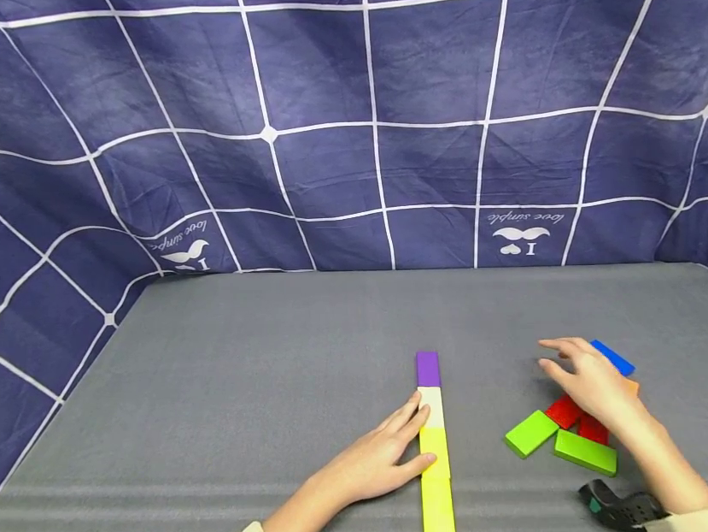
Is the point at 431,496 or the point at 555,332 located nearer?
the point at 431,496

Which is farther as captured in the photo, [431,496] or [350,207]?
[350,207]

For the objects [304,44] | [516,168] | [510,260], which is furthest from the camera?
[510,260]

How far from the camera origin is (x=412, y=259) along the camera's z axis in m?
0.72

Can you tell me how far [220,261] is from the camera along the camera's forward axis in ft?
2.44

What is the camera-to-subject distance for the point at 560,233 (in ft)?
2.13

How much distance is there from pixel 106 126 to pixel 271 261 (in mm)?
348

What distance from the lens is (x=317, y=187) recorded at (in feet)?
2.00

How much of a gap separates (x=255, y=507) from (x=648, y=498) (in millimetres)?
382

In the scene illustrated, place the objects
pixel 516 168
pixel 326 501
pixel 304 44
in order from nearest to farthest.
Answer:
pixel 326 501 < pixel 304 44 < pixel 516 168

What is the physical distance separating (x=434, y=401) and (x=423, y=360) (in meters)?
0.07

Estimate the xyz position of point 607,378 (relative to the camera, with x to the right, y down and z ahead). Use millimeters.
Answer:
(260, 128, 394)

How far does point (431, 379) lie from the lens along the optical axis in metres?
0.51

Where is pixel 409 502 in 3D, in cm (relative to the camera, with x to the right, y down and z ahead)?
(5.8, 27.3, 40.3)

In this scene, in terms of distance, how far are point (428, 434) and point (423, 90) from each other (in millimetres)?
466

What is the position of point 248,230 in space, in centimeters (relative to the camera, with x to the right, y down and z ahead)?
(-19.0, -7.0, 70.8)

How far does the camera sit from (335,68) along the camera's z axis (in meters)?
0.51

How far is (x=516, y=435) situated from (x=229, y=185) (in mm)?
560

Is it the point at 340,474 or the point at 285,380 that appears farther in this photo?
the point at 285,380

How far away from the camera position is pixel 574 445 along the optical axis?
1.383 feet

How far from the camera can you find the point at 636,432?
34.7 cm

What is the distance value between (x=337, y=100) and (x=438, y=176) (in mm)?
193

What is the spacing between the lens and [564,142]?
1.780 ft
